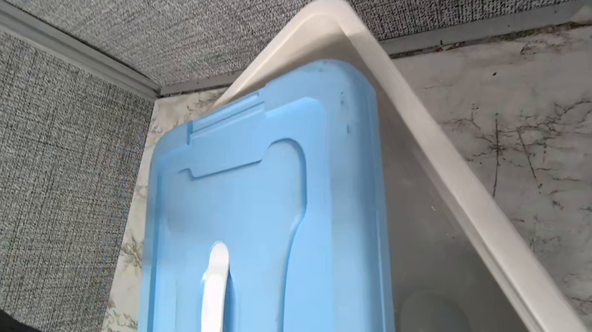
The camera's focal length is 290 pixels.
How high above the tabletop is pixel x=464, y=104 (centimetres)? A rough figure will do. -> ~0 centimetres.
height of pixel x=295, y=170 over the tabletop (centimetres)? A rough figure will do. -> ~19 centimetres.
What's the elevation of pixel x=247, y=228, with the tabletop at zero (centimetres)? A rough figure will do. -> ~18 centimetres.
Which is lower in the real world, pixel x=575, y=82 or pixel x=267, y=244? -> Pixel x=575, y=82.
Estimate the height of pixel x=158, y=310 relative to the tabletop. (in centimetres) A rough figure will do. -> ~18 centimetres.
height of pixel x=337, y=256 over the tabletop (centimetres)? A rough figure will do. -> ~19 centimetres.
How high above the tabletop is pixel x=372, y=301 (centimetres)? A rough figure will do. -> ~19 centimetres.
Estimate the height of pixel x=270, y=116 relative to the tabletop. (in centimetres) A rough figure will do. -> ~19 centimetres.
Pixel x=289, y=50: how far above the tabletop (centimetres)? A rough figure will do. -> ~16 centimetres.
